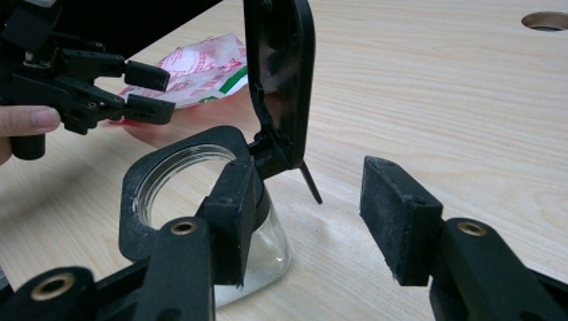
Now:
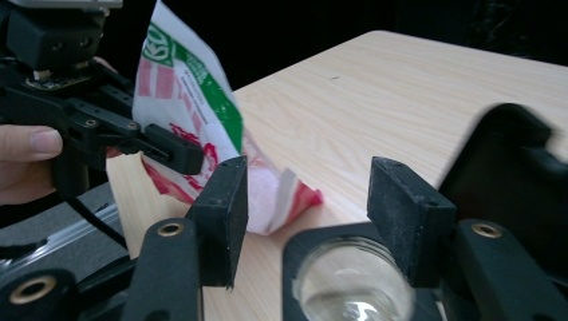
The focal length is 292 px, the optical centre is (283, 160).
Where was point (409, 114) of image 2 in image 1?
hidden
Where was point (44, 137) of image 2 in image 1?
moved
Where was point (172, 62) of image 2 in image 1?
out of view
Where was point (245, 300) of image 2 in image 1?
hidden
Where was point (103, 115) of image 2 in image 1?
moved
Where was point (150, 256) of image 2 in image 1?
on the gripper
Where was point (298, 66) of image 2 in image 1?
[171, 34]
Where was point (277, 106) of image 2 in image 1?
hidden
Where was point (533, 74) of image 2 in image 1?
out of view
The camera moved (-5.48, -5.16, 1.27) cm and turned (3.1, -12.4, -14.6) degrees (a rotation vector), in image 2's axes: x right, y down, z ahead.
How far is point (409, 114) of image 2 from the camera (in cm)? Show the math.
In image 1: hidden, so can't triangulate
Depth ≈ 38.7 cm
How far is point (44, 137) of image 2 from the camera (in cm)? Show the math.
In image 1: it moved, so can't triangulate
Depth ≈ 17.3 cm
